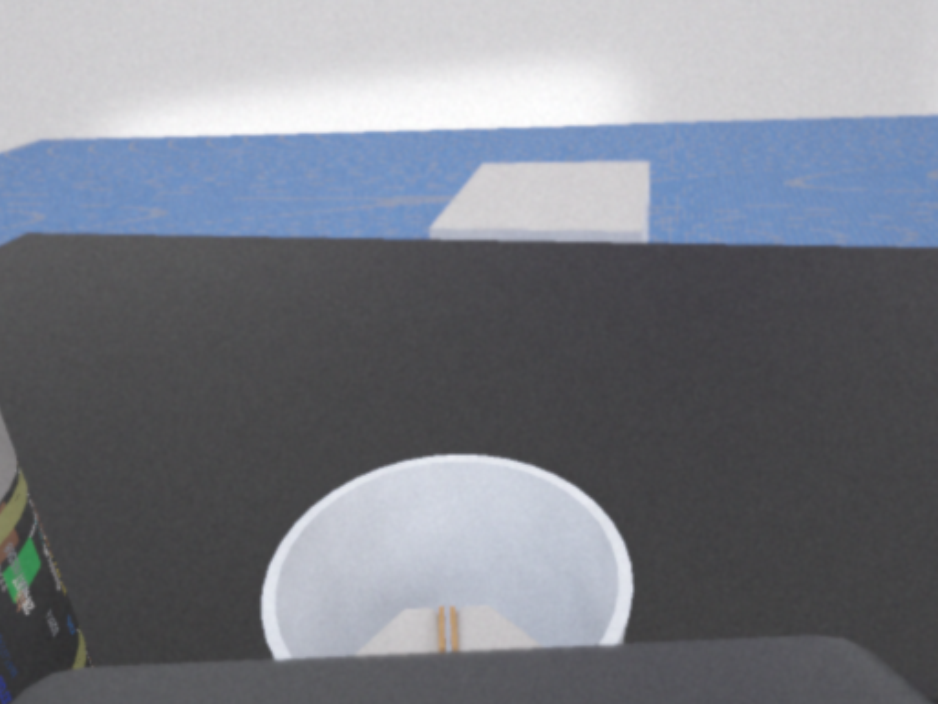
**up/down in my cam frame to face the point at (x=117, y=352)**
up

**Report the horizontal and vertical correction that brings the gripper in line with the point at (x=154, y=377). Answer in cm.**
left 17.8 cm, up 0.6 cm

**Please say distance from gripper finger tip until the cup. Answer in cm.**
8.6 cm

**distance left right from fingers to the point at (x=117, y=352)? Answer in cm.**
left 21.6 cm

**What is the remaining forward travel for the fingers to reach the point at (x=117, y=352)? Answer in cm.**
36.6 cm

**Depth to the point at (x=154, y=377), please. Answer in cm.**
47.5 cm

